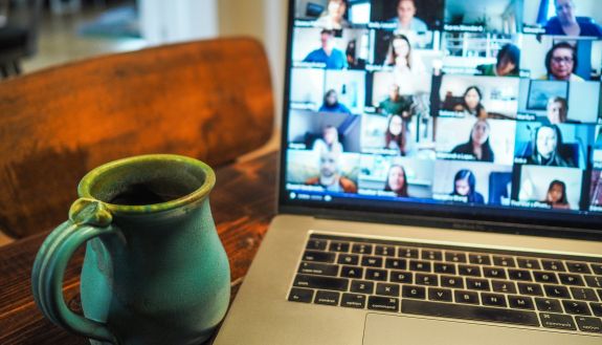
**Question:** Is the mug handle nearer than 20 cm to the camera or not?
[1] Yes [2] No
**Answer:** [2]

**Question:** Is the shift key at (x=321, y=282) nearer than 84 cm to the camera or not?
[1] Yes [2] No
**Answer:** [1]

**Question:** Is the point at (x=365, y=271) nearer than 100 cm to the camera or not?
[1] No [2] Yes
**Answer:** [2]

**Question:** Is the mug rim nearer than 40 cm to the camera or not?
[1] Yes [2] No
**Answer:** [2]

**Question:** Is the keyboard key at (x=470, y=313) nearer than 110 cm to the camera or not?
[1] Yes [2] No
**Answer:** [1]

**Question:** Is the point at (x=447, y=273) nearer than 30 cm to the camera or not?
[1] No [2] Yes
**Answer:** [1]

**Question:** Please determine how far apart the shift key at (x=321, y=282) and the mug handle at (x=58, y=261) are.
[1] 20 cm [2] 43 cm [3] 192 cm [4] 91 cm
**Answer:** [1]

